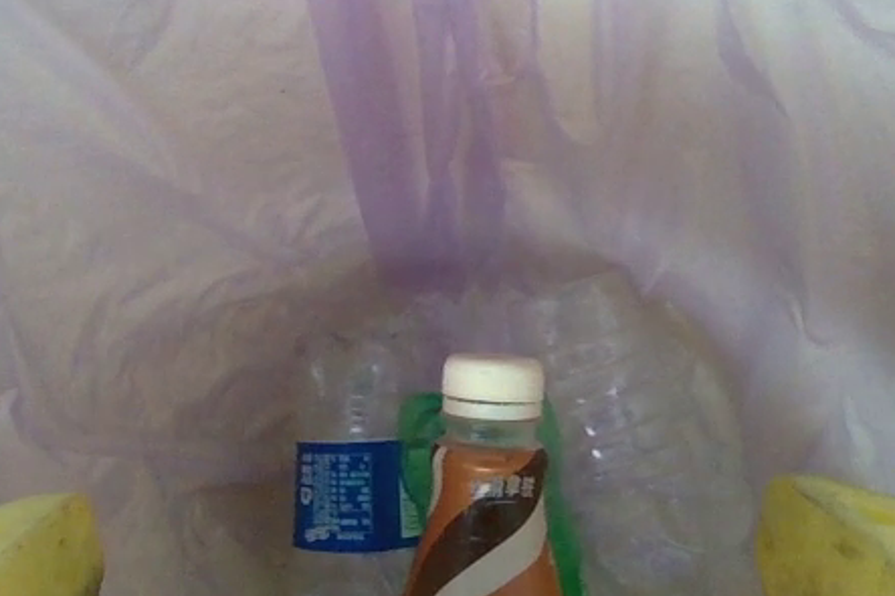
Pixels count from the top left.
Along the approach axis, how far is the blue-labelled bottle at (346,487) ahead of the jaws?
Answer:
16.7 centimetres
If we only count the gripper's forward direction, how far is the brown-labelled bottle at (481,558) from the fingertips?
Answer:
9.8 centimetres
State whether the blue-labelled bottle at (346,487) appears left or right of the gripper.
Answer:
left
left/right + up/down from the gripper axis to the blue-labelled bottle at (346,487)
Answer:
left by 2.8 centimetres; down by 15.5 centimetres
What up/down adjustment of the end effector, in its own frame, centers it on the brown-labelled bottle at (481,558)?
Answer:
down by 11.7 centimetres
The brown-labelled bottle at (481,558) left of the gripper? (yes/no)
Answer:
no
